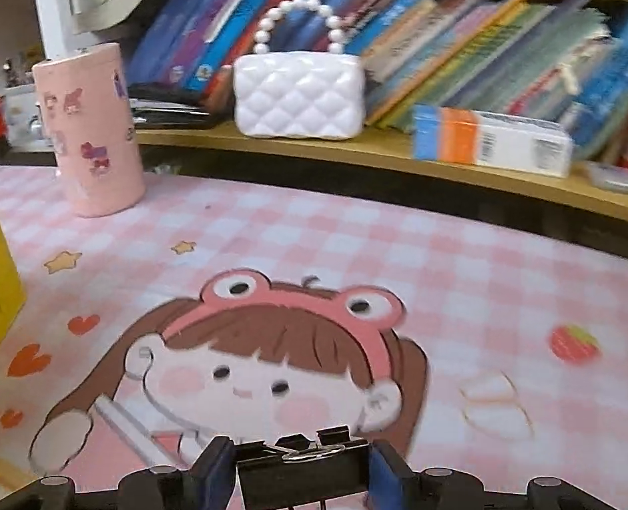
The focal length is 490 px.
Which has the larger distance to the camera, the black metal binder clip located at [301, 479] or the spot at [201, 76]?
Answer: The spot at [201, 76]
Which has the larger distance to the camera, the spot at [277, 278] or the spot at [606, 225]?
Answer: The spot at [606, 225]
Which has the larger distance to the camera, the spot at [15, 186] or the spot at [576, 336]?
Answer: The spot at [15, 186]
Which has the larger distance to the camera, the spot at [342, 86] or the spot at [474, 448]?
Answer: The spot at [342, 86]
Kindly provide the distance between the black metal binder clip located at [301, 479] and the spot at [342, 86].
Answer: Around 39.3 centimeters
